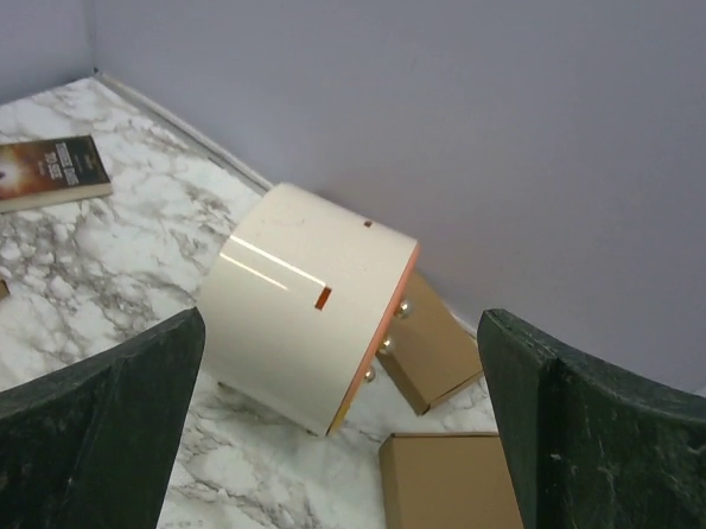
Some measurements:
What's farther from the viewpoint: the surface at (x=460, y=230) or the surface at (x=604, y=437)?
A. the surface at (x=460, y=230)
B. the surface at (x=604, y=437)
A. the surface at (x=460, y=230)
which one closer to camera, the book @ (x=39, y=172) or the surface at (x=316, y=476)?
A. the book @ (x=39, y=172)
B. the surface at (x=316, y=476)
B. the surface at (x=316, y=476)
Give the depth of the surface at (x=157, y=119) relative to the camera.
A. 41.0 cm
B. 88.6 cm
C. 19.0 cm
B. 88.6 cm
